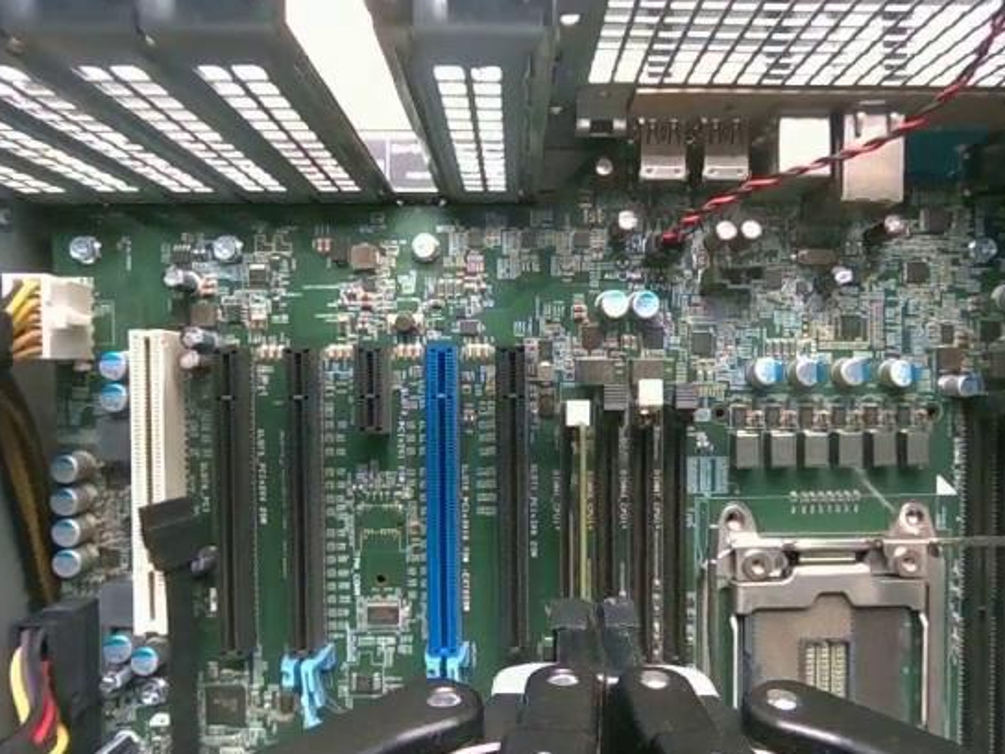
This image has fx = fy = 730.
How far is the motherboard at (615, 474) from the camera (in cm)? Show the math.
Actual size ≈ 27.3 cm
Edges: (54, 508), (965, 453)
Size in the image = √((965 - 54)² + (508 - 453)²) = 913 px
Depth = focal length · actual size / size in the image = 730 · 27.3 / 913 = 21.8 cm
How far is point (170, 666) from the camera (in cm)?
20.4
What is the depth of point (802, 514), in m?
0.22
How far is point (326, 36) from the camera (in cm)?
11.5
